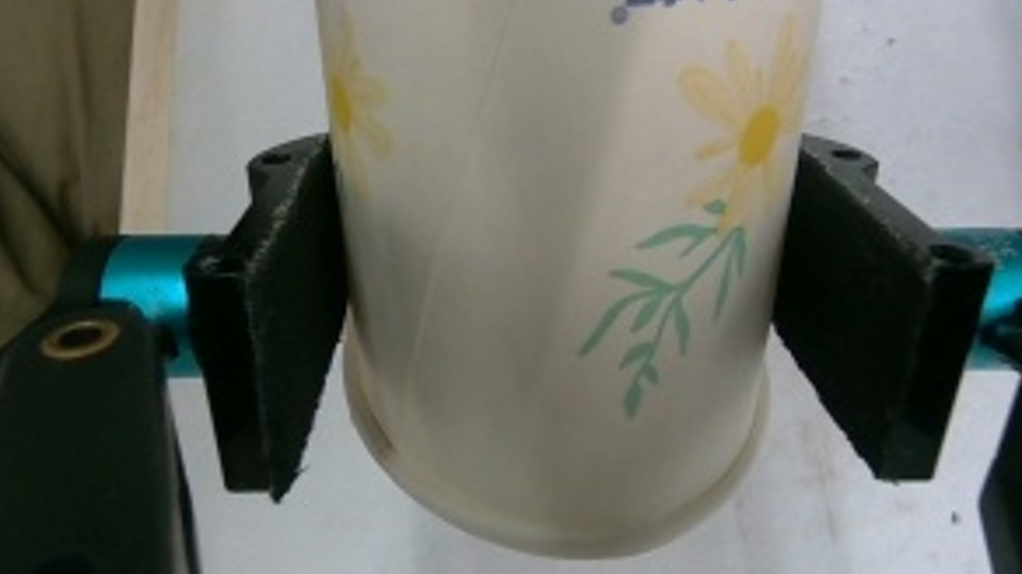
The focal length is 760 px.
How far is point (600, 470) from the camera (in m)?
0.092
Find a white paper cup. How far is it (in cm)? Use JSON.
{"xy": [540, 162], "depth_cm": 7.6}
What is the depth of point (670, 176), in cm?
7.7
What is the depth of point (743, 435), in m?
0.103
